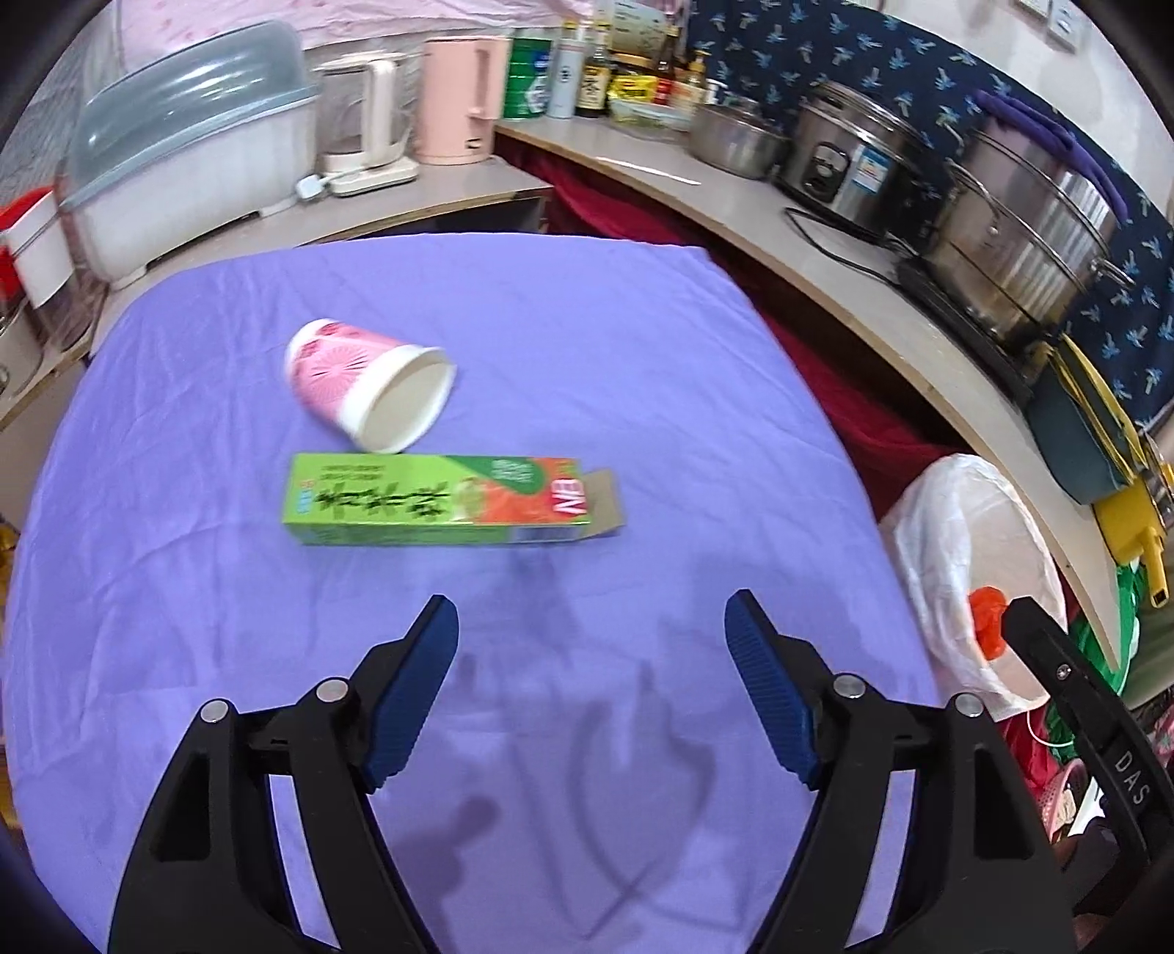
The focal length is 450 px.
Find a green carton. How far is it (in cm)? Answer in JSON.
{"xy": [447, 500], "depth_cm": 19.9}
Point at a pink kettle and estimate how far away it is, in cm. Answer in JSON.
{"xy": [459, 97], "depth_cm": 50.7}
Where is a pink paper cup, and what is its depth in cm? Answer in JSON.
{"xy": [367, 385], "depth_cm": 19.7}
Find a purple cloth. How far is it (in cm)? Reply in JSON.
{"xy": [221, 662], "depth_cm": 14.8}
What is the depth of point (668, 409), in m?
0.30
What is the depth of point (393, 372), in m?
0.20
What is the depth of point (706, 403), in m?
0.32
